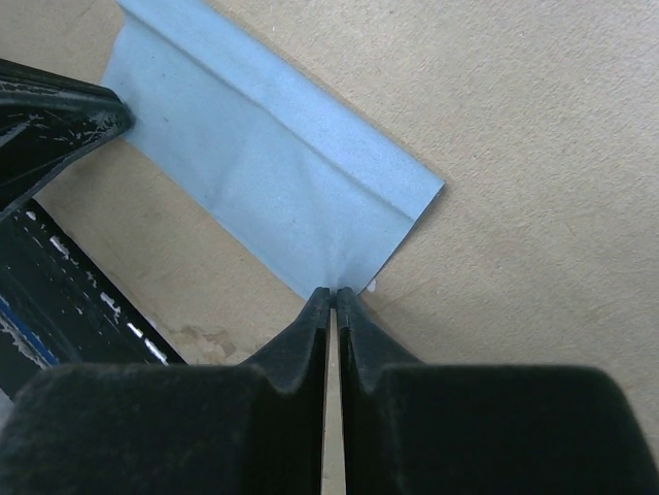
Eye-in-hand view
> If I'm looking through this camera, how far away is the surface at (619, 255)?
Somewhere near 120 millimetres.
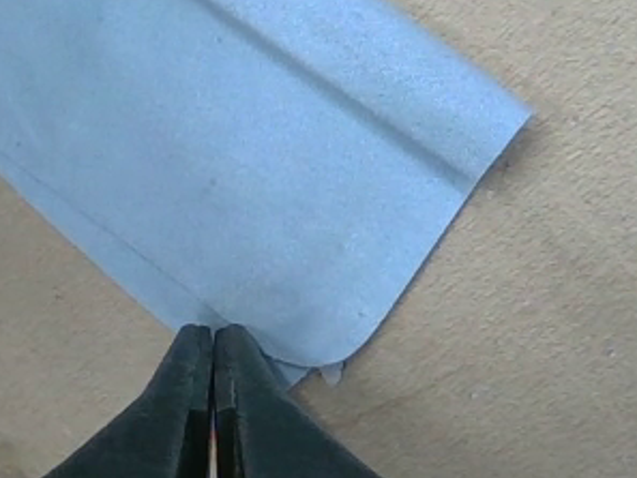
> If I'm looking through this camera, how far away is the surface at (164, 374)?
Somewhere near 117 millimetres.
